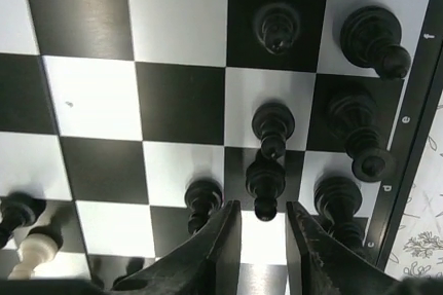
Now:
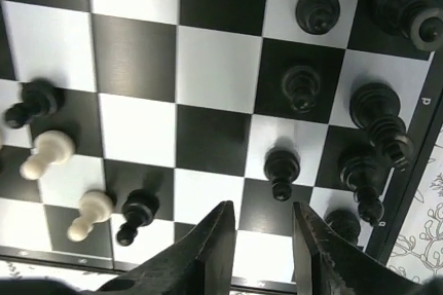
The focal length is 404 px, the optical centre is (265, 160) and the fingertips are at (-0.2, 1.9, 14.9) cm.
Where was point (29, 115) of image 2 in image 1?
[9, 233]
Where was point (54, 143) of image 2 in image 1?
[37, 247]
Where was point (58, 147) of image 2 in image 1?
[41, 251]
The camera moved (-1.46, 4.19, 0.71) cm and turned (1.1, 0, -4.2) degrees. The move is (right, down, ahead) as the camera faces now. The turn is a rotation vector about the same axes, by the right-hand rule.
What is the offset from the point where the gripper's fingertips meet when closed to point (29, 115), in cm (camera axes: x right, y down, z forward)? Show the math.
Match in image 1: (9, 233)
Lens distortion: small
Without the rotation = (9, 233) rotated by (-1.1, 0, 4.2) degrees = (3, 222)
Parallax in y = 222 − 115 = 107 px
Pixels from centre = 222 − 160 = 62 px
Depth = (focal length × move down − pixels from centre × move ahead) ÷ parallax = (404 × 4.19 − 62 × 0.71) ÷ 107 = (1692.76 − 44.02) ÷ 107 = 1648.74 ÷ 107 = 15.4 cm
Right of the camera = (x − centre x) × depth ÷ focal length = (29 − 265) × 15.4 ÷ 404 = -9.0 cm
Down from the camera = (y − centre y) × depth ÷ focal length = (115 − 160) × 15.4 ÷ 404 = -1.7 cm
Offset = (right, down, depth) − fingertips = (-9.0, -1.7, 15.4) − (-0.2, 1.9, 14.9) = (-8.8, -3.6, 0.5) cm
Between the fingers? no
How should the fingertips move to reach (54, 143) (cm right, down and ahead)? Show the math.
Match in image 1: (37, 247)
Lens distortion: small
Without the rotation = (37, 247) rotated by (-1.1, 0, 4.2) degrees = (30, 238)
Parallax in y = 238 − 143 = 95 px
Pixels from centre = 238 − 160 = 78 px
Depth = (focal length × move down − pixels from centre × move ahead) ÷ parallax = (404 × 4.19 − 78 × 0.71) ÷ 95 = (1692.76 − 55.38) ÷ 95 = 1637.38 ÷ 95 = 17.2 cm
Right of the camera = (x − centre x) × depth ÷ focal length = (54 − 265) × 17.2 ÷ 404 = -9.0 cm
Down from the camera = (y − centre y) × depth ÷ focal length = (143 − 160) × 17.2 ÷ 404 = -0.7 cm
Offset = (right, down, depth) − fingertips = (-9.0, -0.7, 17.2) − (-0.2, 1.9, 14.9) = (-8.8, -2.6, 2.3) cm
Between the fingers? no
